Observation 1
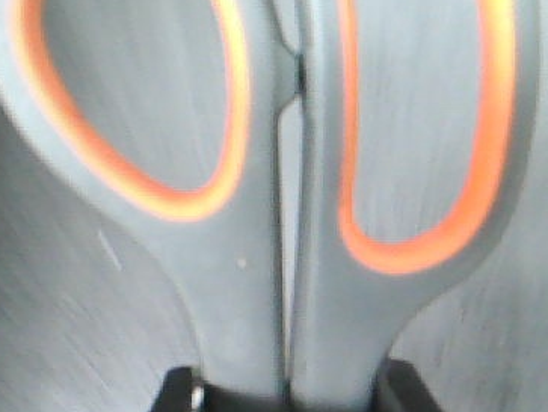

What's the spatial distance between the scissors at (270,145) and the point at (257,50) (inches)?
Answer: Approx. 0.5 in
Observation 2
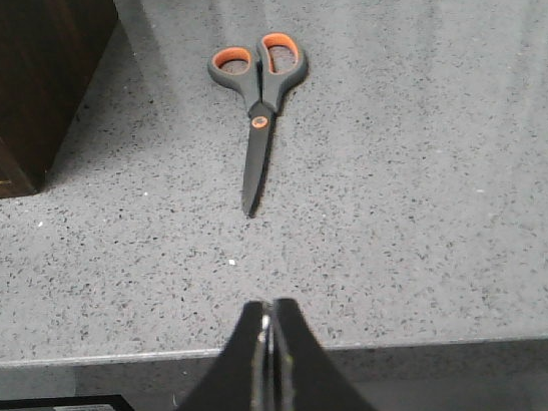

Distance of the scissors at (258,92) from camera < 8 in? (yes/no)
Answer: No
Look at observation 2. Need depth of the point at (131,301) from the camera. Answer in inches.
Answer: Approx. 10.4 in
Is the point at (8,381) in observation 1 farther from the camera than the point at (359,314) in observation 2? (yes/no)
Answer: Yes
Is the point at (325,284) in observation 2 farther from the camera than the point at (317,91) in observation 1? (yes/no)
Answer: Yes
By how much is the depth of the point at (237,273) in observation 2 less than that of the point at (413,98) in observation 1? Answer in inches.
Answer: 2.6 in
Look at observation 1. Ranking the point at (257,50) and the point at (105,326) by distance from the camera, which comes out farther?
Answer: The point at (105,326)
